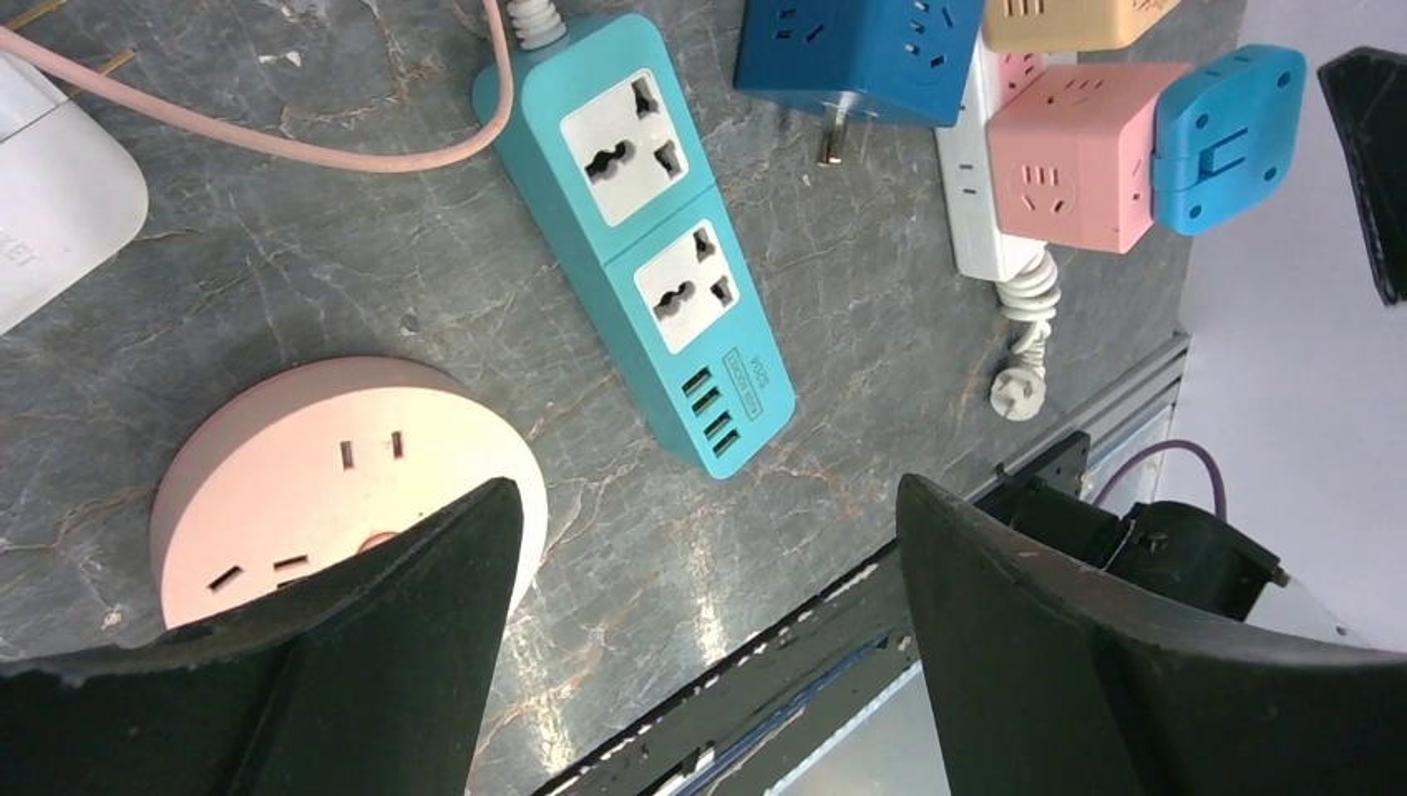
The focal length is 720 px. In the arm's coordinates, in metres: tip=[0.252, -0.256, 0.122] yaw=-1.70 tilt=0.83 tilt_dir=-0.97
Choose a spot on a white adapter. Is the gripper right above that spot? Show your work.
White adapter: pixel (354, 443)
Spot straight below the gripper: (486, 361)
Error right in the image ≈ -0.048 m
Error up in the image ≈ -0.004 m
Image right, in the arm's axes = (cos(yaw), sin(yaw)) = (cos(-1.70), sin(-1.70)) = (-0.129, -0.992)
Image up, in the arm's axes = (-sin(yaw), cos(yaw)) = (0.992, -0.129)
Move = error right * image right + error up * image up = -0.048 * (-0.129, -0.992) + (-0.004) * (0.992, -0.129) = (0.002, 0.048) m
Target = tip + move = (0.252, -0.256) + (0.002, 0.048) = (0.254, -0.208) m
Distance to move = sqrt(0.002^2 + 0.048^2) = 0.048 m
Lined up (within 0.02 m)? 0.048 >= 0.02, so no
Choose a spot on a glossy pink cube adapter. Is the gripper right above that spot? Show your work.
Glossy pink cube adapter: pixel (1072, 131)
Spot straight below the gripper: (486, 361)
Error right in the image ≈ 0.224 m
Error up in the image ≈ 0.067 m
Image right, in the arm's axes = (cos(yaw), sin(yaw)) = (cos(-1.70), sin(-1.70)) = (-0.129, -0.992)
Image up, in the arm's axes = (-sin(yaw), cos(yaw)) = (0.992, -0.129)
Move = error right * image right + error up * image up = 0.224 * (-0.129, -0.992) + 0.067 * (0.992, -0.129) = (0.038, -0.231) m
Target = tip + move = (0.252, -0.256) + (0.038, -0.231) = (0.290, -0.487) m
Distance to move = sqrt(0.038^2 + (-0.231)^2) = 0.234 m
Lined up (within 0.02 m)? 0.234 >= 0.02, so no
